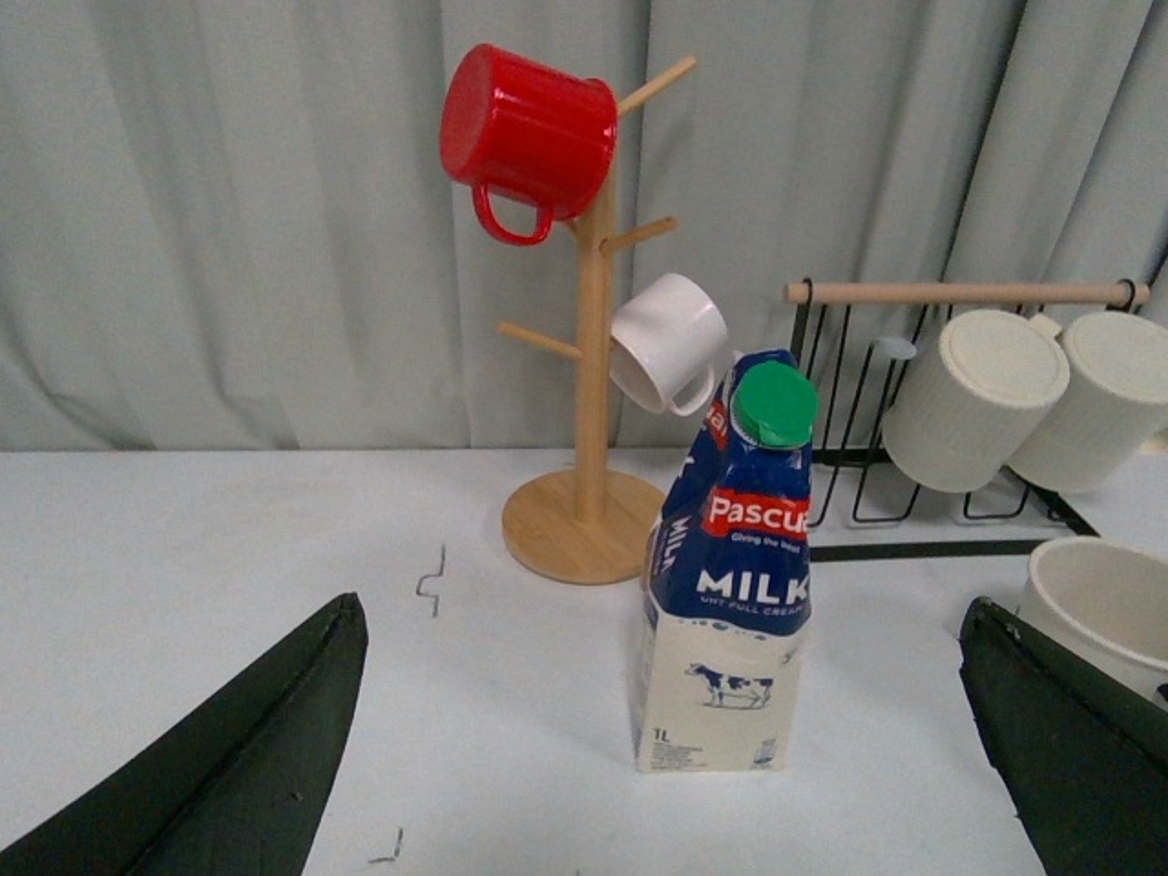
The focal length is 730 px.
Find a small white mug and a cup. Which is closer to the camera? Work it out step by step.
Small white mug: pixel (979, 391), depth ~ 40.6 cm
Cup: pixel (530, 128), depth ~ 34.3 cm
Depths: 34.3 < 40.6
Closer to the camera: cup
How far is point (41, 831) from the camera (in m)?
0.061
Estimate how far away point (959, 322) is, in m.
0.433
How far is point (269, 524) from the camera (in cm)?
52.9
